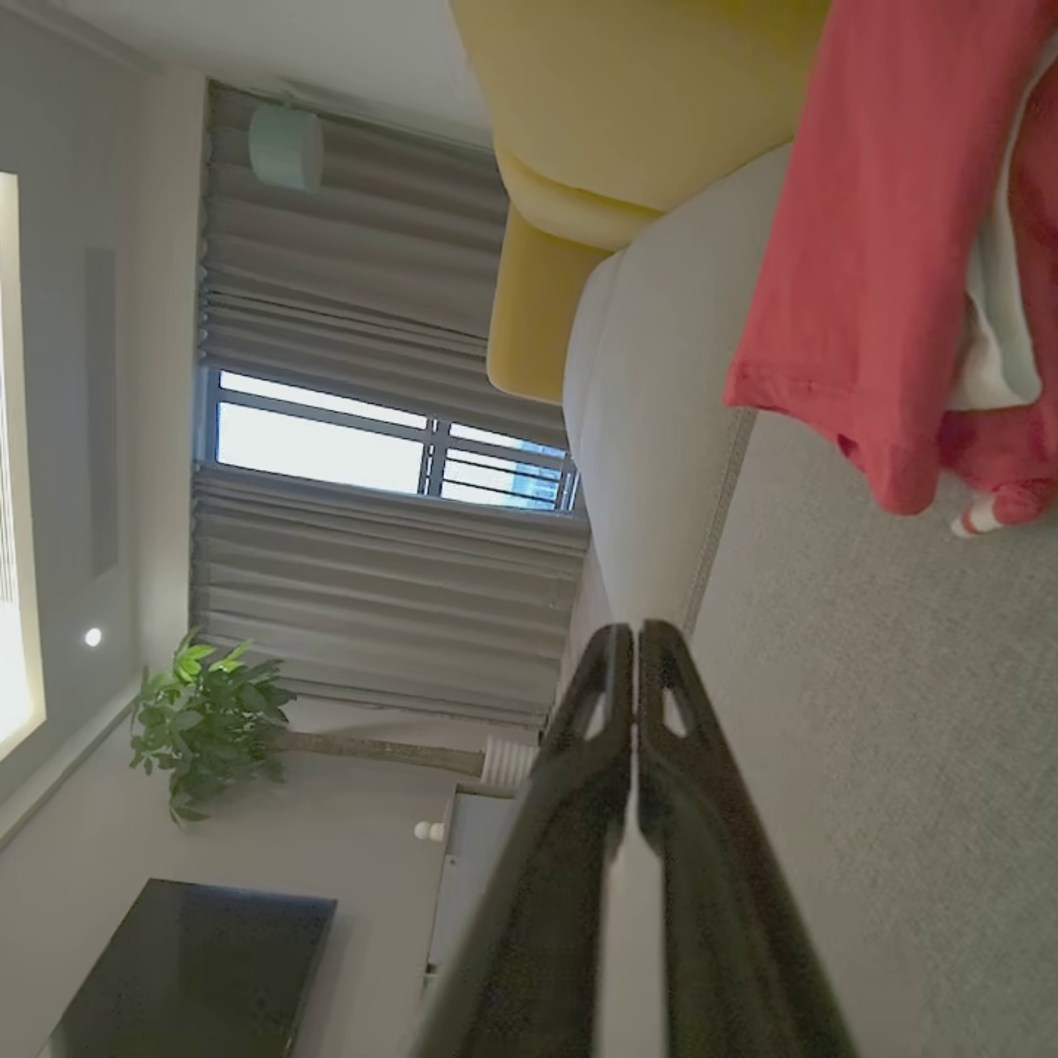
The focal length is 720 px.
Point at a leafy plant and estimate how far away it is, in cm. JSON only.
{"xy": [204, 714], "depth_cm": 314.8}
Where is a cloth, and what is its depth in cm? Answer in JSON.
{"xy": [844, 362], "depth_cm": 21.6}
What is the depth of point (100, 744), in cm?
342.7
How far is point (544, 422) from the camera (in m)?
3.675
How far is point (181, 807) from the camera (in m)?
3.080
